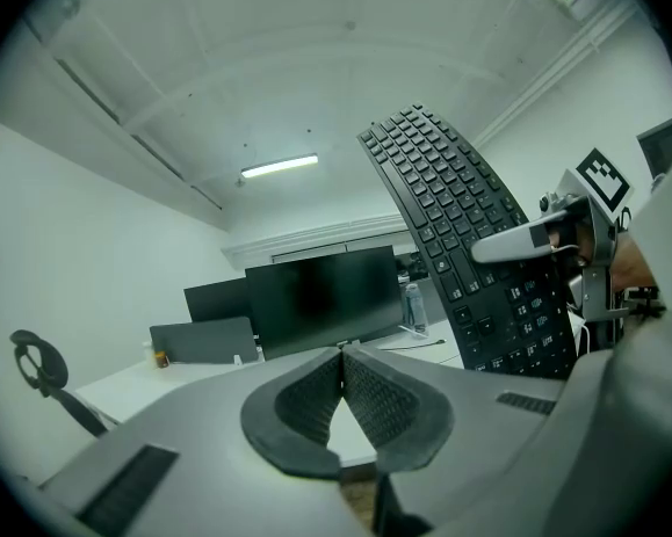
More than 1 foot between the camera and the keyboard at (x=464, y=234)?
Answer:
No.
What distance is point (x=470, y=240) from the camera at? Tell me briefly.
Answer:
Maybe 0.5 feet.
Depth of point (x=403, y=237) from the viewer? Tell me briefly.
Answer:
Looks like 13.3 feet.
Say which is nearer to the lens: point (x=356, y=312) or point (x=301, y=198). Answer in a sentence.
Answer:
Point (x=356, y=312) is closer.
